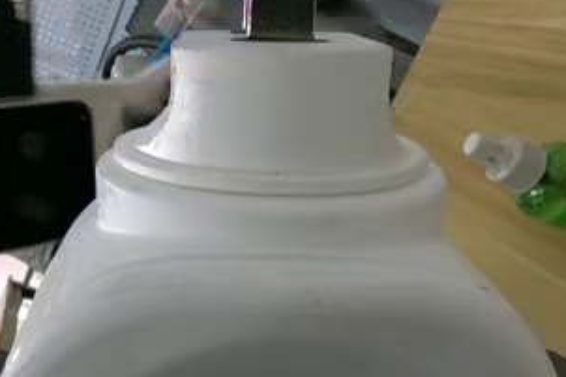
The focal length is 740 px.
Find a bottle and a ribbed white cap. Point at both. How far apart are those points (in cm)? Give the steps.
Bottle: at (557, 182), depth ≈ 39.6 cm
Ribbed white cap: at (516, 164), depth ≈ 39.0 cm
Gap across the image ≈ 2.7 cm
Depth gap = 39.6 - 39.0 = 0.6 cm
Distance = √(gap across the image² + depth gap²) = √(2.7² + 0.6²) = 2.8 cm
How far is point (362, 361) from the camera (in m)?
0.065
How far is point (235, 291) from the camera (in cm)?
6.5
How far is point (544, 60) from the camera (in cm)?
49.9
